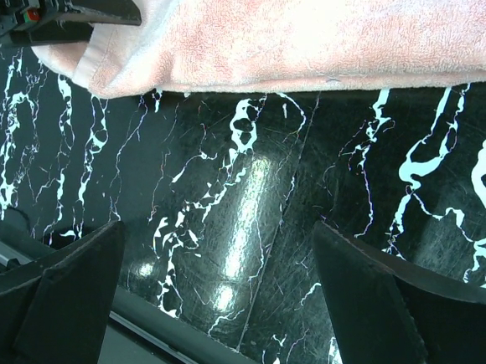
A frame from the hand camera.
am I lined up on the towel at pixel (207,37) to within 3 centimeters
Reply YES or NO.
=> YES.
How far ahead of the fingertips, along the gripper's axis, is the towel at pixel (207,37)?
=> Close to 16.0 centimeters.
